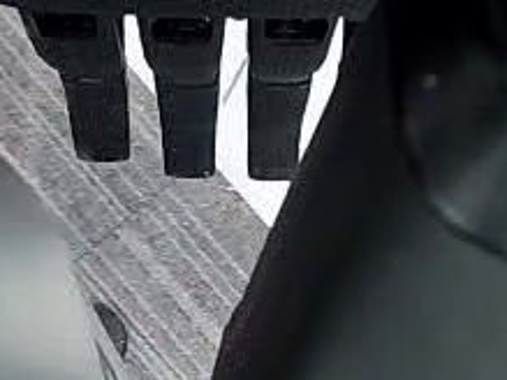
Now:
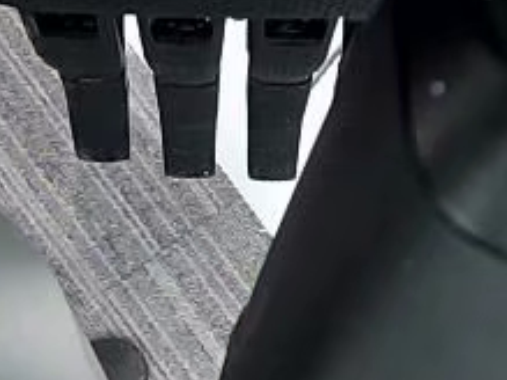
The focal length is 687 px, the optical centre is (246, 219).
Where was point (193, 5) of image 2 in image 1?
on the gripper
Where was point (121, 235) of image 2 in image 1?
[90, 203]
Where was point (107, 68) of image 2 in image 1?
on the gripper
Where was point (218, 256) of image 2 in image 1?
[189, 216]
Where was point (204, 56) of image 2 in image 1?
on the gripper
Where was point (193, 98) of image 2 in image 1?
on the gripper
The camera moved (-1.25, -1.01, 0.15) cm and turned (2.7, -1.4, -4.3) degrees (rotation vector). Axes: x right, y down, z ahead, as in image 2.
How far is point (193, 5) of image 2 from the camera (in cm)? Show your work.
In image 1: it moves with the camera, so can't triangulate
Depth by eye: about 7.5 cm
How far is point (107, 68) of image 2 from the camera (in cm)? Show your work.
In image 1: it moves with the camera, so can't triangulate
Depth by eye: about 12.7 cm
